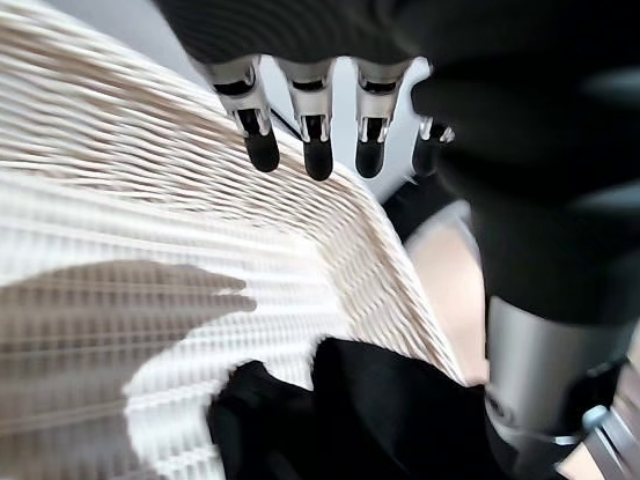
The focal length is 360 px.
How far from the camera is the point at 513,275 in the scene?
6.0 centimetres

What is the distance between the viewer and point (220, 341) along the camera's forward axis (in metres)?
0.212

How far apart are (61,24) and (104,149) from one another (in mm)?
62

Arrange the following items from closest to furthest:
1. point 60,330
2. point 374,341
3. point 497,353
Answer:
point 497,353, point 60,330, point 374,341

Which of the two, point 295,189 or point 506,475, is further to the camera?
point 295,189

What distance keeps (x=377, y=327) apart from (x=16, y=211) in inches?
9.60

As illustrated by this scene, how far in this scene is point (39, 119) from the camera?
0.175m

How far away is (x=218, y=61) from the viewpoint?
8.5cm

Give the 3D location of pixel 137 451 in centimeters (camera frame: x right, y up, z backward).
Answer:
(-7.8, -9.1, -15.0)

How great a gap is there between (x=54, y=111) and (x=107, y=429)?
146mm

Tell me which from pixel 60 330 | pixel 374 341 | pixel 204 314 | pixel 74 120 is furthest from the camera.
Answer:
pixel 374 341

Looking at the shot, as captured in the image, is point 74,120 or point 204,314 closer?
point 74,120

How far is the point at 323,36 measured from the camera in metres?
0.071

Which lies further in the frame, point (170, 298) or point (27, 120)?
point (170, 298)

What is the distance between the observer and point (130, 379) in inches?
6.54

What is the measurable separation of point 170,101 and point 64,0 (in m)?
0.108

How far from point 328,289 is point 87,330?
0.188 metres

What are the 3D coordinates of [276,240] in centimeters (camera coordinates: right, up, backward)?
(-3.7, 0.0, -30.3)

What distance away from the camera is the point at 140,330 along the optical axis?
0.184 meters

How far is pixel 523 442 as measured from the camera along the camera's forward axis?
76mm

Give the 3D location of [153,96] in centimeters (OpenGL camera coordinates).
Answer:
(-8.4, 7.2, -19.2)

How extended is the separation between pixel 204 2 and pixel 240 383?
0.146 metres

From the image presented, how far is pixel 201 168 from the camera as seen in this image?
0.797 feet
